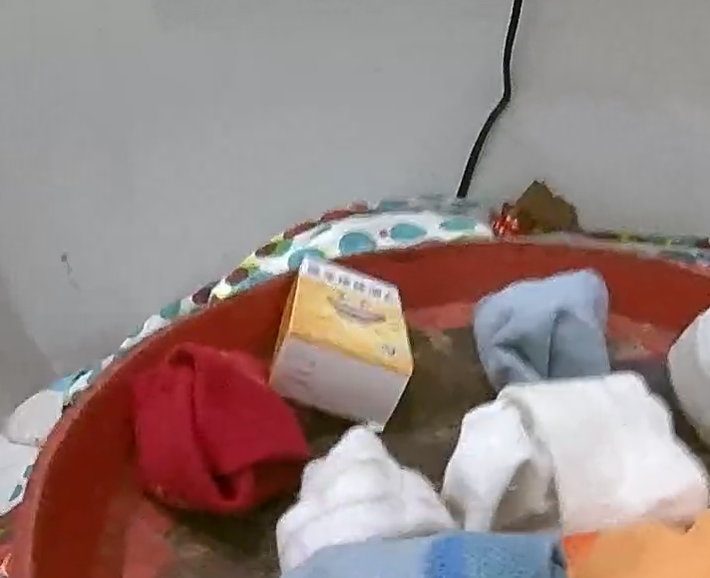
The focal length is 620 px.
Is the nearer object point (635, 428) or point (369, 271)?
point (635, 428)

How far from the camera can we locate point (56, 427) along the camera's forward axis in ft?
0.696

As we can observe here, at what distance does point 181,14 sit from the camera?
0.511 m

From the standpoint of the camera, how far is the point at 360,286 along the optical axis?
0.977 feet

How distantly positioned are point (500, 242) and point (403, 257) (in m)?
0.055

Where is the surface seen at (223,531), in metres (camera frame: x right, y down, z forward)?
(-0.048, 0.083, 0.201)

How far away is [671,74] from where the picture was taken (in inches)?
16.11

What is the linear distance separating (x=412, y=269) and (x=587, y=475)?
0.206 metres

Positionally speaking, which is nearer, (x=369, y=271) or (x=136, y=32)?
(x=369, y=271)

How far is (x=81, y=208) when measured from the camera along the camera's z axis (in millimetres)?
629

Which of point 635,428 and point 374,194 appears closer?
point 635,428

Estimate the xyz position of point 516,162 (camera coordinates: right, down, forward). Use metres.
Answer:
(0.125, -0.107, 0.480)

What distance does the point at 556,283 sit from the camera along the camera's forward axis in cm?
26.2

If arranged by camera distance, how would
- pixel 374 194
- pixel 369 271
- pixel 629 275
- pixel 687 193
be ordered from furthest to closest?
pixel 374 194, pixel 687 193, pixel 369 271, pixel 629 275

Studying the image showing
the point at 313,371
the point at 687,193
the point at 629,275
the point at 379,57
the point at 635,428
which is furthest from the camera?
the point at 379,57

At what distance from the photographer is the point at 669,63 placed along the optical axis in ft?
1.334

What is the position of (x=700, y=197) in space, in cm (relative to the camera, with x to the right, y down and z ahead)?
(26.9, -8.9, 43.6)

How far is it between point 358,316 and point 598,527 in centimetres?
14.3

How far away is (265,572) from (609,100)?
0.416 metres

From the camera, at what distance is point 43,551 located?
15.5 cm

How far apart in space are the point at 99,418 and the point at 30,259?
1.800 feet

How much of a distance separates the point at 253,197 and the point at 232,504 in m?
0.417

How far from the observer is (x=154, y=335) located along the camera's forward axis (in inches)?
10.86
